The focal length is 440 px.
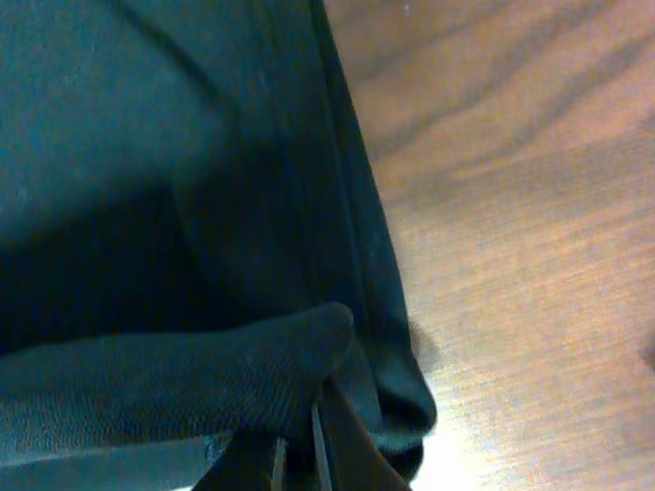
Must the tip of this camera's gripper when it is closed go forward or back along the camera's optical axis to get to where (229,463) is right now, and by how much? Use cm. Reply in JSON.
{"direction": "back", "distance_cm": 3.4}

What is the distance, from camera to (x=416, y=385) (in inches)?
6.49

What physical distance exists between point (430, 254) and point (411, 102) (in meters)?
0.054

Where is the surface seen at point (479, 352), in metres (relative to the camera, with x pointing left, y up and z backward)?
(-0.057, -0.040, -0.170)

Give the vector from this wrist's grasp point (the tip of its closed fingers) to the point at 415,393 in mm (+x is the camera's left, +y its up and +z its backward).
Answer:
(-39, -20, -70)

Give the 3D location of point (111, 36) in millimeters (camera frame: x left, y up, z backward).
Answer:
(76, 73, -149)

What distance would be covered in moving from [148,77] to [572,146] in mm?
151

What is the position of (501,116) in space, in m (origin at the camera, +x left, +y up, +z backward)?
(-0.060, 0.045, -0.158)

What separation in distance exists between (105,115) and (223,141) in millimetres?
44

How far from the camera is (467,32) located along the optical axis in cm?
15.4

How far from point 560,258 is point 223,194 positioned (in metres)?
0.124

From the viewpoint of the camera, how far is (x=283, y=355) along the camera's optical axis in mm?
94

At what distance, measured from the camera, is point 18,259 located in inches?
6.30

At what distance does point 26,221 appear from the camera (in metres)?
0.158

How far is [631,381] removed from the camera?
6.75 inches

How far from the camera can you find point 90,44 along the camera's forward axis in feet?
0.489

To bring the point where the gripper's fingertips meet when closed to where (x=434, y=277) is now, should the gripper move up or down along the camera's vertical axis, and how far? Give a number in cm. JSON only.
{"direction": "up", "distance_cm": 2.3}

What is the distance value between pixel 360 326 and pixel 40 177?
0.427 feet

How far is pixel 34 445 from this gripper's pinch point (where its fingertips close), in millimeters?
79

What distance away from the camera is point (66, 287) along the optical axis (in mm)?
161

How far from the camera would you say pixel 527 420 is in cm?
17.4

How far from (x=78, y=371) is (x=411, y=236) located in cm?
11.7
